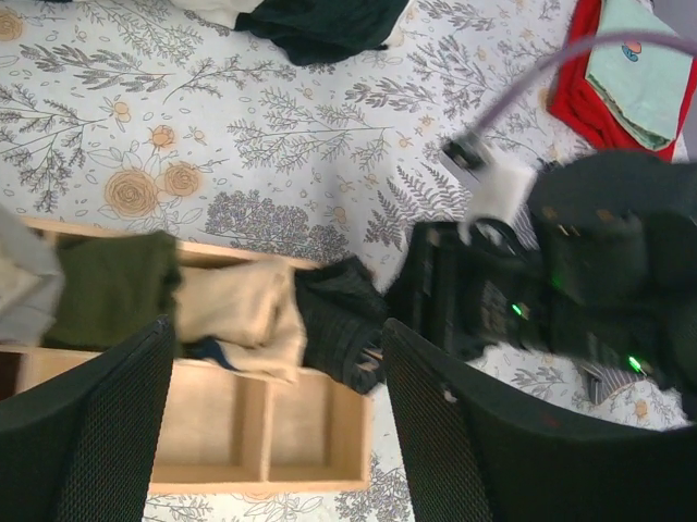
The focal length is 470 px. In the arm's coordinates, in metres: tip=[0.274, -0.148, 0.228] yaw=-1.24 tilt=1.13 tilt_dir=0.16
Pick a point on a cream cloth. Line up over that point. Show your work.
Cream cloth: pixel (237, 301)
Where the gripper would land: (194, 348)
Error right in the picture ≈ 0.023 m
Error up in the picture ≈ 0.030 m
Picture right, in the arm's axes = (cos(yaw), sin(yaw)) = (cos(-1.24), sin(-1.24)) = (0.325, -0.946)
Picture up, in the arm's axes = (-sin(yaw), cos(yaw)) = (0.946, 0.325)
Move = error right × picture right + error up × picture up = 0.023 × (0.325, -0.946) + 0.030 × (0.946, 0.325) = (0.036, -0.012) m
New position = tip + move = (0.274, -0.148) + (0.036, -0.012) = (0.310, -0.160) m
Distance to move = √(0.036² + (-0.012)²) = 0.038 m
Already lined up (within 0.02 m)? 0.038 ≥ 0.02, so no
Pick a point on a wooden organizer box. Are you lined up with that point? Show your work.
Wooden organizer box: pixel (259, 435)
Where the gripper would land: (194, 348)
Error right in the picture ≈ 0.050 m
Error up in the picture ≈ -0.056 m
Picture right, in the arm's axes = (cos(yaw), sin(yaw)) = (cos(-1.24), sin(-1.24)) = (0.325, -0.946)
Picture up, in the arm's axes = (-sin(yaw), cos(yaw)) = (0.946, 0.325)
Move = error right × picture right + error up × picture up = 0.050 × (0.325, -0.946) + (-0.056) × (0.946, 0.325) = (-0.037, -0.066) m
New position = tip + move = (0.274, -0.148) + (-0.037, -0.066) = (0.237, -0.214) m
Distance to move = √((-0.037)² + (-0.066)²) = 0.076 m
Lined up (within 0.02 m)? 0.076 ≥ 0.02, so no
